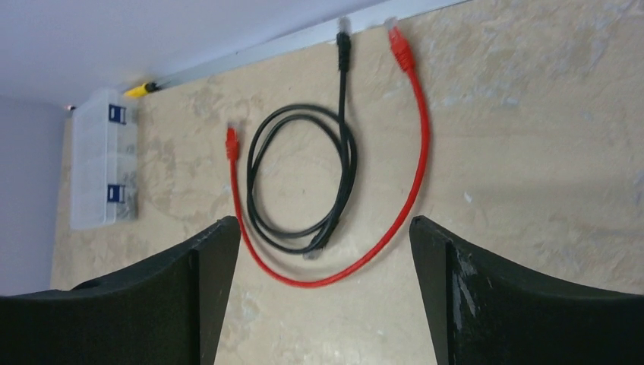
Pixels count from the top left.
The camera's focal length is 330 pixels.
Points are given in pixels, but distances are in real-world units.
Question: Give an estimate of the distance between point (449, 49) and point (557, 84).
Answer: 76 mm.

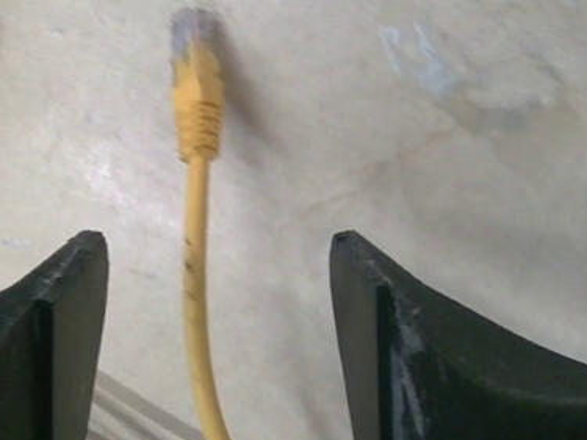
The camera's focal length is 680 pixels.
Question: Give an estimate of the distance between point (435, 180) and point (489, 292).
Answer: 34 mm.

